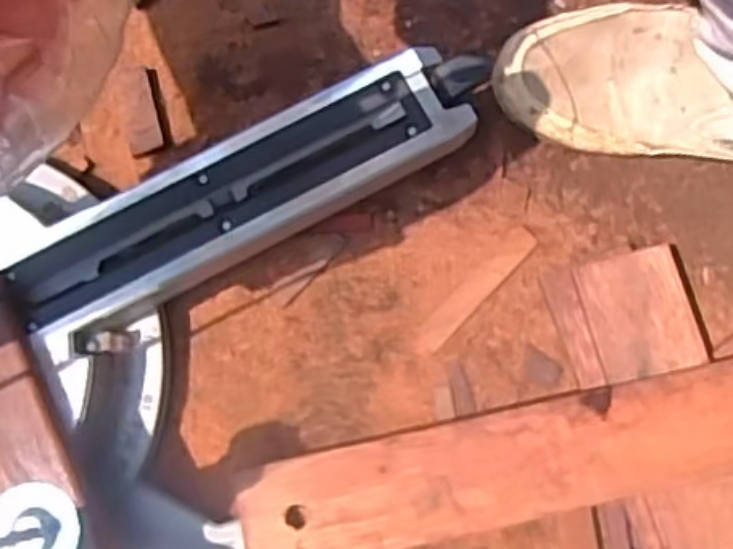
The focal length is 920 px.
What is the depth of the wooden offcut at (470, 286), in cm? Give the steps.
Endpoints: (531, 231), (418, 354)
Real size ~ 11.5 cm
Size in the image = sqrt((531 - 418)**2 + (354 - 231)**2) = 167 px
Distance from the camera = focal length * real size / size in the image = 920 * 11.5 / 167 = 63.4 cm
